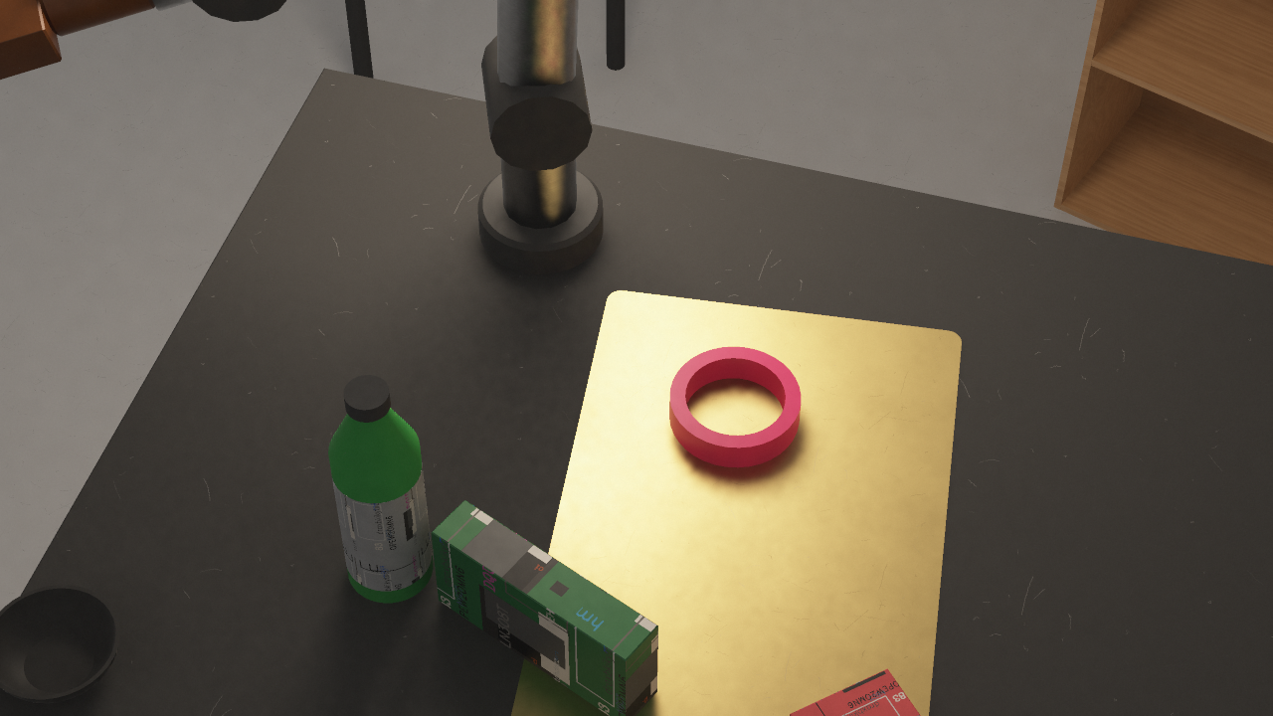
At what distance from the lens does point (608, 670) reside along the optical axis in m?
1.48

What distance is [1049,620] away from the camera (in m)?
1.58

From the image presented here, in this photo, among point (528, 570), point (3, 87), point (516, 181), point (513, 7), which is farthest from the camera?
point (3, 87)

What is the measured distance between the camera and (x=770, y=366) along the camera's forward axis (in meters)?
1.70

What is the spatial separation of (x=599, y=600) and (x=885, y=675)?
0.673 ft

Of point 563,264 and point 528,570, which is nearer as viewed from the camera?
point 528,570

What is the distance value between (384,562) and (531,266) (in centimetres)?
33.2

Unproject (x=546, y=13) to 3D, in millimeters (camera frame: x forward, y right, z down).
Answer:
(1607, -65, -250)

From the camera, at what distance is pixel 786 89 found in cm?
333.0

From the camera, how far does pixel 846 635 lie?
1566mm

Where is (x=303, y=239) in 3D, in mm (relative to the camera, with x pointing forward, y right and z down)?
(1816, -273, -97)

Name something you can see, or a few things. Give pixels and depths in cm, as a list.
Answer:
- box (546,612): 148.3 cm

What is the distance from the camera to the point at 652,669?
150.4 cm

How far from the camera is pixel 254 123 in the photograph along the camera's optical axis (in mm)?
3275

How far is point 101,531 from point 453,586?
274 millimetres

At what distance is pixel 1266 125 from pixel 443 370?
5.019ft

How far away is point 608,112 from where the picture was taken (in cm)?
329.4
